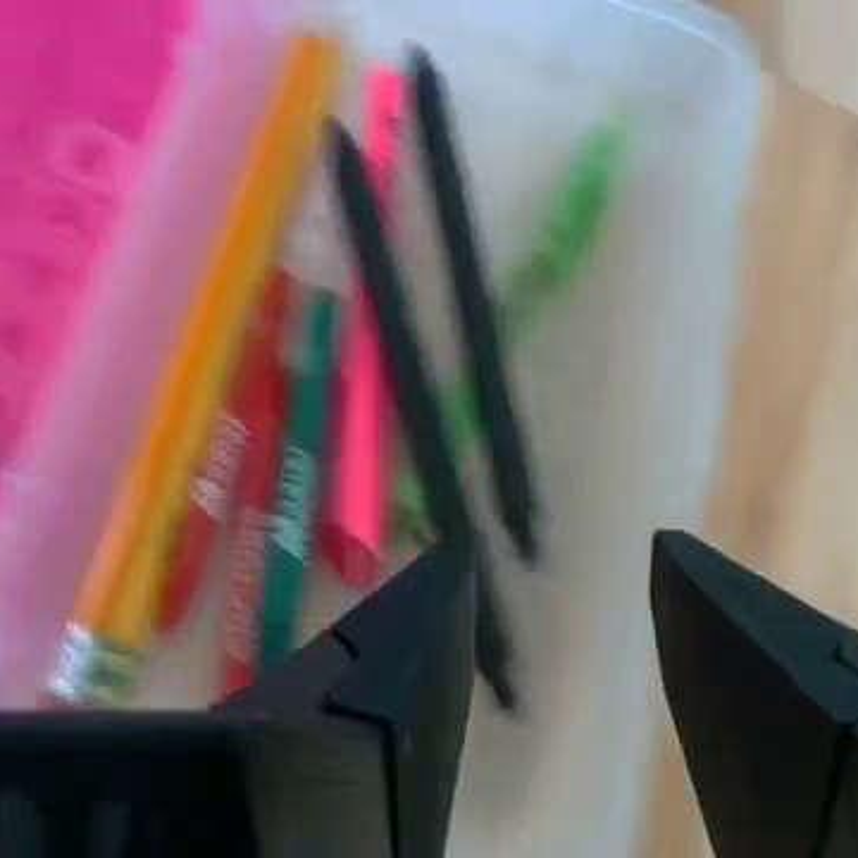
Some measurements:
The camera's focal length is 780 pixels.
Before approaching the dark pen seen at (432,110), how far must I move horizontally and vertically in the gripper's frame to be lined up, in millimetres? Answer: 28mm left; 67mm up
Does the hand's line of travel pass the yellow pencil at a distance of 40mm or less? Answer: no
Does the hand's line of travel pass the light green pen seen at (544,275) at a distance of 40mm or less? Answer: yes
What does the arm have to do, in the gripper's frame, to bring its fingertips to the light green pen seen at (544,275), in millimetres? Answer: 2mm right; 26mm up; 111mm forward
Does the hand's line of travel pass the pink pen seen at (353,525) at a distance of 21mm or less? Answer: no
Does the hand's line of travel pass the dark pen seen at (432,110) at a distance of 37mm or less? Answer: no
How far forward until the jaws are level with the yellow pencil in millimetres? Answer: approx. 43mm
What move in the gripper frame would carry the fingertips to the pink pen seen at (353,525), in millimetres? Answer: 43mm left; 22mm down; 59mm forward
